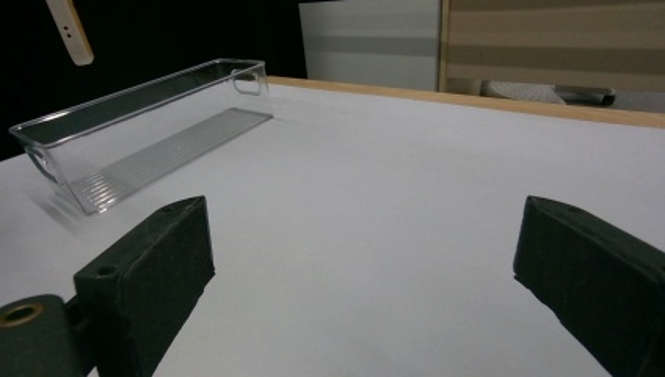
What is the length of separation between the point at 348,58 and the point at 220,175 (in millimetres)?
1494

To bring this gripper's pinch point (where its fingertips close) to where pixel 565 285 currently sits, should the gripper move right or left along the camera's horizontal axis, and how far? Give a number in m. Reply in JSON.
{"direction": "right", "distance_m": 0.047}

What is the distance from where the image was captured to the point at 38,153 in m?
0.290

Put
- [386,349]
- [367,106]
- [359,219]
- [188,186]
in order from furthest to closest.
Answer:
[367,106] > [188,186] > [359,219] > [386,349]

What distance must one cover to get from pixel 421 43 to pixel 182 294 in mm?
1559

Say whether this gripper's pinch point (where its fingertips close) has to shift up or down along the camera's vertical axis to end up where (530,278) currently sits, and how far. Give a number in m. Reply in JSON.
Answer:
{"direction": "down", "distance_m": 0.018}

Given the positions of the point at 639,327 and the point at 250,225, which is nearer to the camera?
the point at 639,327

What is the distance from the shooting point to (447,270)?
0.210 meters

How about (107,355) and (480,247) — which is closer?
(107,355)

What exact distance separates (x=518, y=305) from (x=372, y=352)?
0.084 meters

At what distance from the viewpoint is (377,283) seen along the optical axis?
20.9 cm

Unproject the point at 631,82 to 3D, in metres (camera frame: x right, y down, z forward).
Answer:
(1.006, -0.355, 1.136)

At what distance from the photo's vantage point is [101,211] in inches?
12.48

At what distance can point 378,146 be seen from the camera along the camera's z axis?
360 mm

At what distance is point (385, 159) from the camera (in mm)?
337

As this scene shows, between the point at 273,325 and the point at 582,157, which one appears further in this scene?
the point at 582,157

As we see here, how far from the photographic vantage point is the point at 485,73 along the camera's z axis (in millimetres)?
1391

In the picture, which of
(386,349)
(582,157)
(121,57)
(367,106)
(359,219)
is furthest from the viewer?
(121,57)

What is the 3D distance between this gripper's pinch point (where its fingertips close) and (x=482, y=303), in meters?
0.121

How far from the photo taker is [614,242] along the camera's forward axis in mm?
70

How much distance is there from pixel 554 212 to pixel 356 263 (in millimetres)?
153

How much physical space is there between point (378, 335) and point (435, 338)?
29 mm

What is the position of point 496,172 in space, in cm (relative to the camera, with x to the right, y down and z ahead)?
(14.2, -1.4, 29.3)

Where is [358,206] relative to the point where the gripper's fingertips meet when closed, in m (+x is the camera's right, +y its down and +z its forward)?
(0.013, 0.008, 0.165)

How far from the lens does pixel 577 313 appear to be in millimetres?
77

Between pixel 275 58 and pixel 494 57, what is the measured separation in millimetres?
896

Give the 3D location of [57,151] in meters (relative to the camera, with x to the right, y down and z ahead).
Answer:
(-0.228, -0.030, 0.281)
